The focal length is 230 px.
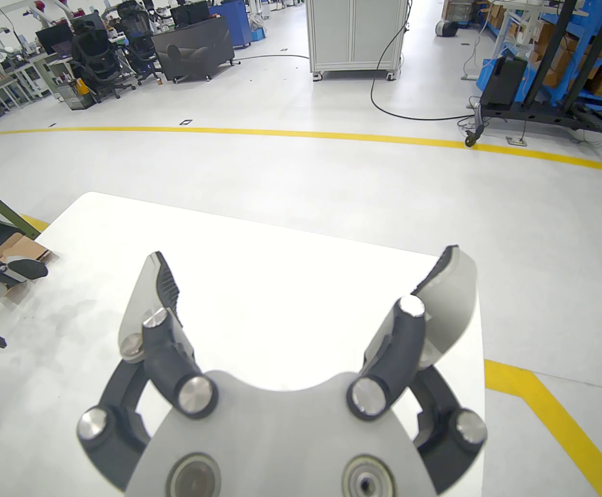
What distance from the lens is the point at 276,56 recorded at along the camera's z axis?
3125 mm

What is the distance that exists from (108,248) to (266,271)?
38.9 cm

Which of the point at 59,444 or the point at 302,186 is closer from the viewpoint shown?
the point at 59,444

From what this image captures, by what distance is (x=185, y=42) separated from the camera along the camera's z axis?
91.89 inches

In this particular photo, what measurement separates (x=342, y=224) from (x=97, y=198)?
3.298 ft

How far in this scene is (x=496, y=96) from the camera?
147.6cm

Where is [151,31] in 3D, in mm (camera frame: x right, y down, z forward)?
(-1982, -2868, 2624)

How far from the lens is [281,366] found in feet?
1.10

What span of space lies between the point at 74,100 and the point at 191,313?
4183 millimetres

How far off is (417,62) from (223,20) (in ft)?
8.13

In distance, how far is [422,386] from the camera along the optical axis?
8.7 centimetres

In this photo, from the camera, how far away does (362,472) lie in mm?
47

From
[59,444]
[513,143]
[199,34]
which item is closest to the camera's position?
[59,444]

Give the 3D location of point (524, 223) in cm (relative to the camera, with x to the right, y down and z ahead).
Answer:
(114.6, -12.4, 114.3)

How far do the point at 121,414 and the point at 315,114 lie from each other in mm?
2280

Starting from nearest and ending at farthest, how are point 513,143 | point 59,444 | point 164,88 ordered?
point 59,444
point 513,143
point 164,88

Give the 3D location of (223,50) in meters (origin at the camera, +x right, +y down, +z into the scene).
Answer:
(-1.006, -2.548, 2.696)

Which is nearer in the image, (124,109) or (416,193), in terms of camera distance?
(416,193)

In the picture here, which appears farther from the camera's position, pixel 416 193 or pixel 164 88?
pixel 164 88

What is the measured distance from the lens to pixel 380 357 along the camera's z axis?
7.0cm

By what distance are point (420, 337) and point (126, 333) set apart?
98mm

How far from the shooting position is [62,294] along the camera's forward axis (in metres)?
0.44

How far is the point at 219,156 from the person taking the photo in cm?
169.7
